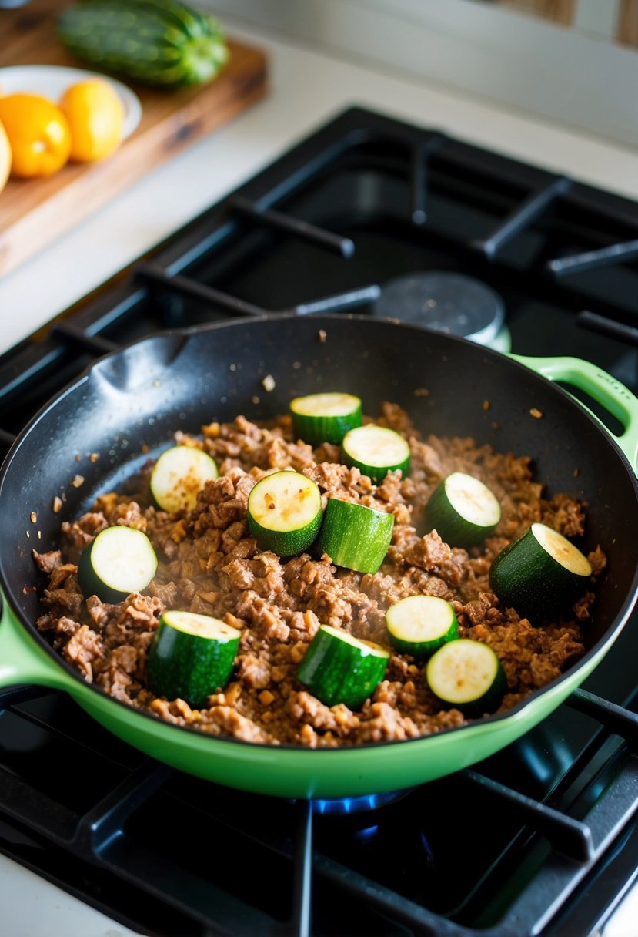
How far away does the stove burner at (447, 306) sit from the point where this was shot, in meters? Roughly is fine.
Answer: 1.05 m
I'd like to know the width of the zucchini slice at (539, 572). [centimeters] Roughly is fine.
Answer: 5 cm
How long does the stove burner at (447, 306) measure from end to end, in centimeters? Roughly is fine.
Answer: 8 cm
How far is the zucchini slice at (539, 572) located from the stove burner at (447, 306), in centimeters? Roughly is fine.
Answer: 26 cm
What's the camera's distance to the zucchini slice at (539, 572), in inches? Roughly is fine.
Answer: 33 in
